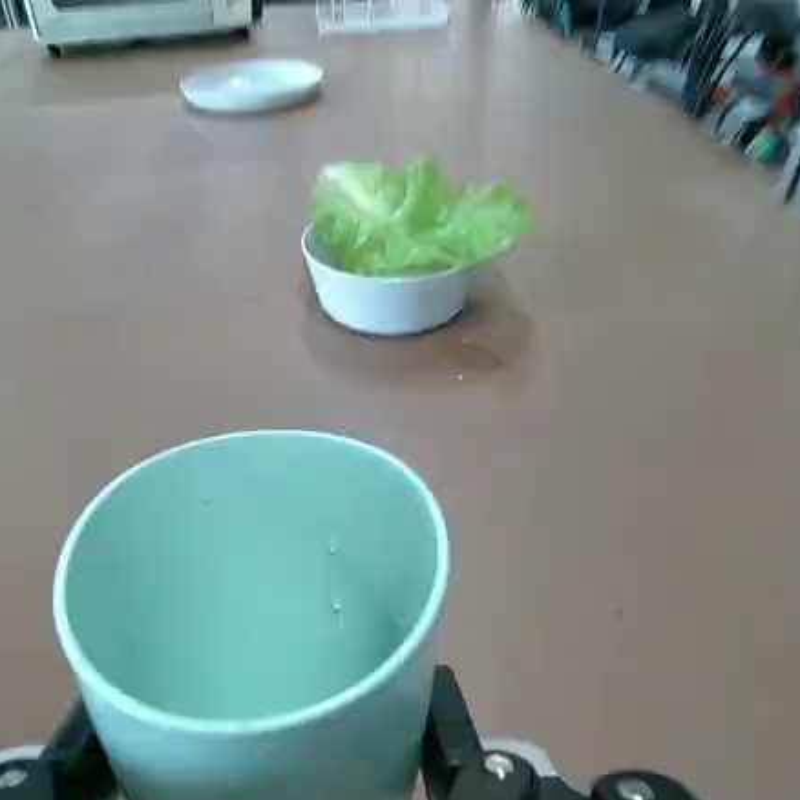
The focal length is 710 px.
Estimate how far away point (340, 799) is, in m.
0.106
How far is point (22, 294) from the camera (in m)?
0.524
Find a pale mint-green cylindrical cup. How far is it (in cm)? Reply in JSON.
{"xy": [249, 598], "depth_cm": 15.5}
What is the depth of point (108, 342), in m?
0.465
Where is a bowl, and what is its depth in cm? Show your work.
Pixel: (419, 302)
Endpoints: (311, 272), (460, 311)
Size in pixels = √((460 − 311)² + (311 − 272)²) = 154 px
Actual size ≈ 9.7 cm
Depth = focal length × actual size ÷ size in pixels = 710 × 9.7 ÷ 154 = 44.7 cm
